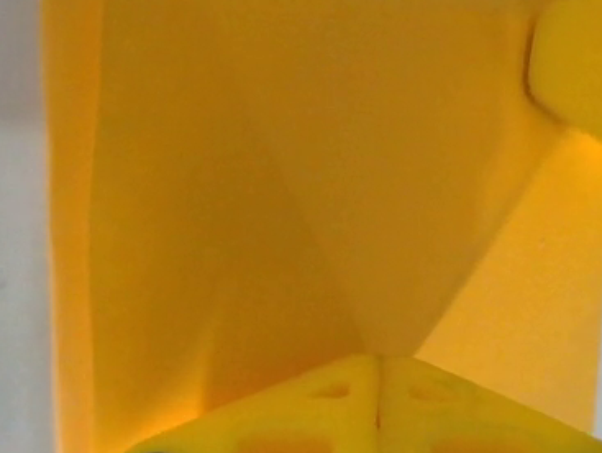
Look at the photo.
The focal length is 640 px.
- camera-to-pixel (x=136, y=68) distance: 3 inches
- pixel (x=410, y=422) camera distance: 3 inches
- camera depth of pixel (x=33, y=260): 3 inches
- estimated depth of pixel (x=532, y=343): 4 inches
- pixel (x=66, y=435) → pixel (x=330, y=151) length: 2 inches
